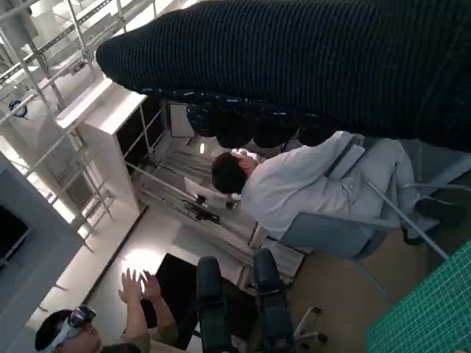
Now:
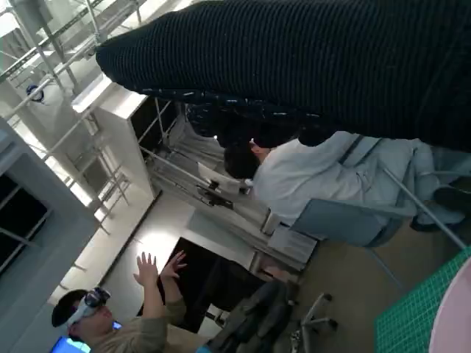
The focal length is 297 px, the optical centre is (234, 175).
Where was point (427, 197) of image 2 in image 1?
[409, 209]
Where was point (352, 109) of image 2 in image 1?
on the gripper
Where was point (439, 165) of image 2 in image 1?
[419, 177]
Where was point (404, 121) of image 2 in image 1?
on the gripper
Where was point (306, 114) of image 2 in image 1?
on the gripper
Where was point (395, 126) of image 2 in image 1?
on the gripper
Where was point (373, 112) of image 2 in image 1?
on the gripper
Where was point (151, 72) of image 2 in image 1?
on the gripper
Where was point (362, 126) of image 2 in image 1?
on the gripper
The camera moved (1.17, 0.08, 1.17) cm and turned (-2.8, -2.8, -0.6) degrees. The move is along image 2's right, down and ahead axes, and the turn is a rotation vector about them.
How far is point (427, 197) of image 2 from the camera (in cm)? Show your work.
Match in image 1: (409, 209)
Lens distortion: small
Corrected for the turn = (409, 209) rotated by (2.8, 2.8, 0.6) degrees = (428, 197)
Shift in x = 428 - 427 = 1 px, too small to triangulate
Depth ≈ 116.0 cm
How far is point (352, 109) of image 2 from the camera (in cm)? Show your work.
Match in image 1: it moves with the camera, so can't triangulate
Depth ≈ 6.8 cm
